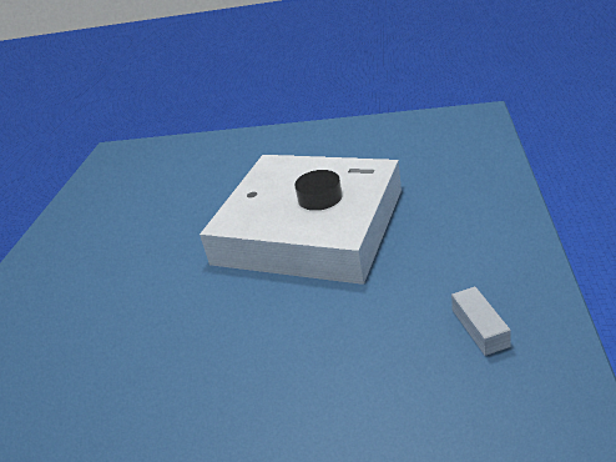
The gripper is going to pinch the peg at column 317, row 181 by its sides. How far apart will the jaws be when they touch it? 4.7 cm
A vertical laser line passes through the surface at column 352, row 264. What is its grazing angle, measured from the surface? 0 deg
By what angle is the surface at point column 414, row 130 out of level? 0 deg
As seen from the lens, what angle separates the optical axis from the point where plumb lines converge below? 54 deg
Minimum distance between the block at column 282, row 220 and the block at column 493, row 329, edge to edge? 8.6 cm
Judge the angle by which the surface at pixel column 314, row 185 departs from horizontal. 0 deg
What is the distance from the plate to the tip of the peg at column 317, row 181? 1.9 cm
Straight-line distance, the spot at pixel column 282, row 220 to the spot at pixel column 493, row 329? 22.7 cm
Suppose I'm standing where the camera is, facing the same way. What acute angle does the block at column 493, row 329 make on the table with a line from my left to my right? 75 deg
